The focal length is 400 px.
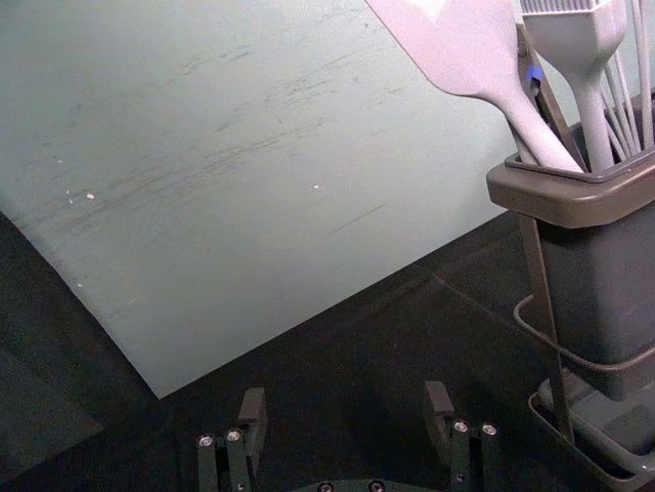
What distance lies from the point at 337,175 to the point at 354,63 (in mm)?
187

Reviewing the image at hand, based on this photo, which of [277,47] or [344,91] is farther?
[344,91]

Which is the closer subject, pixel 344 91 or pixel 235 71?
pixel 235 71

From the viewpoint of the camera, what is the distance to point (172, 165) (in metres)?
0.619

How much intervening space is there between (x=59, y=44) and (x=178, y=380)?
22.28 inches

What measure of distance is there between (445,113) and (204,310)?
56.6 cm

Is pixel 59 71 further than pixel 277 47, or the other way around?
pixel 277 47

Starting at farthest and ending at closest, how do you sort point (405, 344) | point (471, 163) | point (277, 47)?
point (471, 163) → point (277, 47) → point (405, 344)

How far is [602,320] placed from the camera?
22.1 cm

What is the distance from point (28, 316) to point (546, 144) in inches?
25.60

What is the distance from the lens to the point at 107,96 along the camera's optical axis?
0.562 m

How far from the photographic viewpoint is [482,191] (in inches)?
32.68

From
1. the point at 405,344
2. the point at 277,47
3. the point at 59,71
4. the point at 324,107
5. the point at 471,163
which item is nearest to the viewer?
the point at 405,344

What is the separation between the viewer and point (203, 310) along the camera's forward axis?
2.337 feet

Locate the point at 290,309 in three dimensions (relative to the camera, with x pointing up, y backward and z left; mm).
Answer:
(-132, -770, 74)

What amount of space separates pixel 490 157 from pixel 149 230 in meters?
0.651

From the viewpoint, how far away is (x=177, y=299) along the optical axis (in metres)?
0.691

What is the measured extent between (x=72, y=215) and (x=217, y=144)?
0.240 m

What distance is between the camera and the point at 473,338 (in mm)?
393

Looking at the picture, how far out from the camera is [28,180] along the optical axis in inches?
22.22

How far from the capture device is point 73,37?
52.8 centimetres

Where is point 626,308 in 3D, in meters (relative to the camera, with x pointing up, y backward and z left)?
(-0.037, -0.218, -0.162)

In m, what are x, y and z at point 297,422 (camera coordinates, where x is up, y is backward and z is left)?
(-0.167, -0.367, 0.029)
